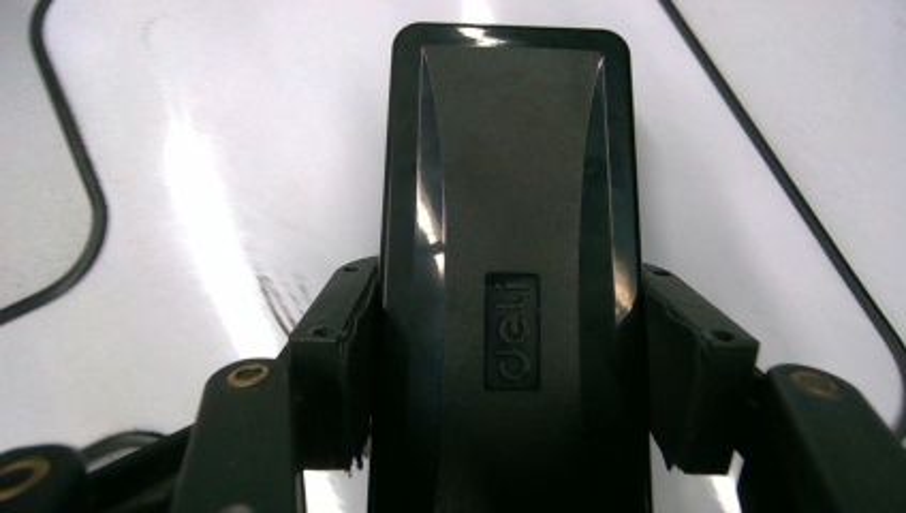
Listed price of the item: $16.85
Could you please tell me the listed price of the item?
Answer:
It is $16.85.
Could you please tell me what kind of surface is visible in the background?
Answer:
It is a smooth, shiny white surface with a few dark scuff marks.
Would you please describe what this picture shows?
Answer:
A black rectangular object with "deli" marked on it is held between two dark gripper fingers, with dark cables lying on either side.
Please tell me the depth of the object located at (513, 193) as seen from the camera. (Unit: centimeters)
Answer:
around 8.0cm
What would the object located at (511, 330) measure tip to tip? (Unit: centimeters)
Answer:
around 1.9cm
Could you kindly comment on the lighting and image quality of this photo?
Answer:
The image is slightly soft and grainy, with bright glare reflecting in places.
